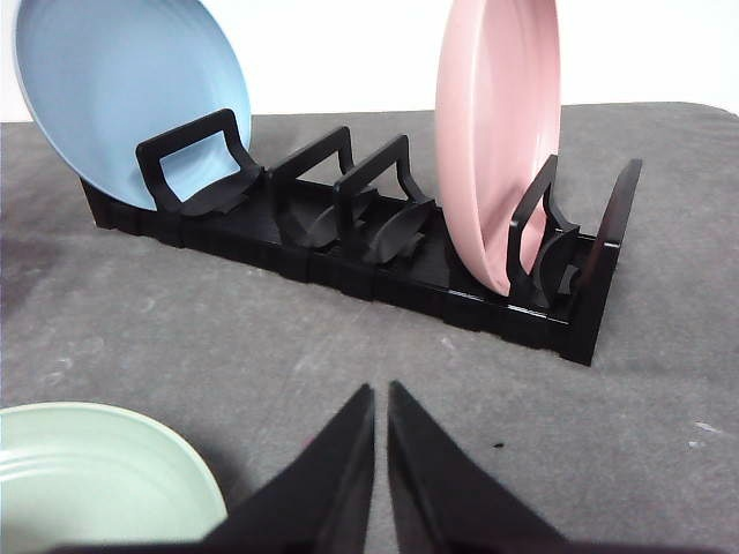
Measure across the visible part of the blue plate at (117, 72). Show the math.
True size ≈ 18.7 cm
Edges: (28, 105), (248, 105)
Size in pixels = 248 − 28 = 220 px
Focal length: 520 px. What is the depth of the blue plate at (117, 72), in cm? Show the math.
Depth = focal length × true size ÷ size in pixels = 520 × 18.7 ÷ 220 = 44.2 cm
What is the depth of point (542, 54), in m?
0.35
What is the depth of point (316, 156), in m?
0.39
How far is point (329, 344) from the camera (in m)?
0.32
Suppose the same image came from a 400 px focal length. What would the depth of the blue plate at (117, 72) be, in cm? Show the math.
Depth = focal length × true size ÷ size in pixels = 400 × 18.7 ÷ 220 = 34.0 cm
